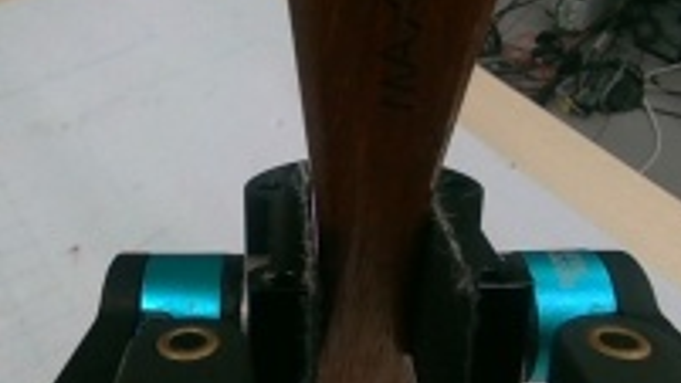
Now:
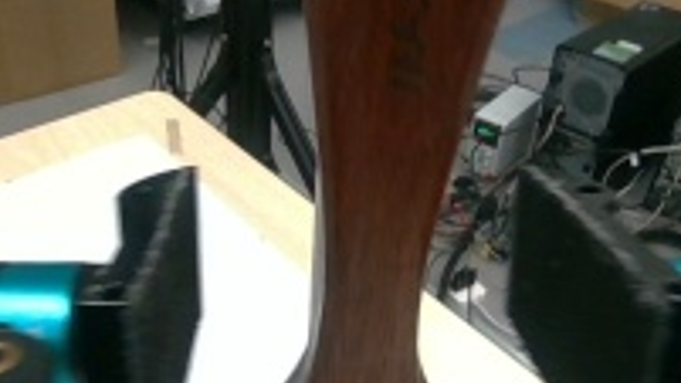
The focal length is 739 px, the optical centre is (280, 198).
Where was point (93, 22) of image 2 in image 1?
out of view
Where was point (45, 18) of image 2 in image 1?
out of view
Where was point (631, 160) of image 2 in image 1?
out of view
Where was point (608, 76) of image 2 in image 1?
out of view
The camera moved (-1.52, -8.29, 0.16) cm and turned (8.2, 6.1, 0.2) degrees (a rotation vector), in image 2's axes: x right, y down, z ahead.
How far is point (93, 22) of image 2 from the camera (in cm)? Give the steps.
In image 1: out of view, so can't triangulate
Depth ≈ 210.7 cm
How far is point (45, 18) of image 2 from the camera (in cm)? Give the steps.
In image 1: out of view, so can't triangulate
Depth ≈ 202.4 cm
